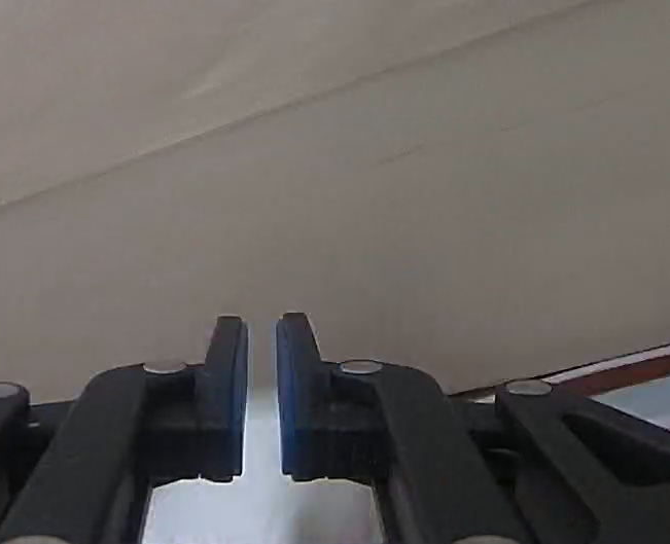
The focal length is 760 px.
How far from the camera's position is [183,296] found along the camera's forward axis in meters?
0.432

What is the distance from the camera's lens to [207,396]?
10.7 cm

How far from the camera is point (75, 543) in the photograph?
0.062 metres

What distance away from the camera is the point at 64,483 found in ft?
0.234

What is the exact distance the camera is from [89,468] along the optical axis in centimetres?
7.5

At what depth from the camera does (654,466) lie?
0.083 meters
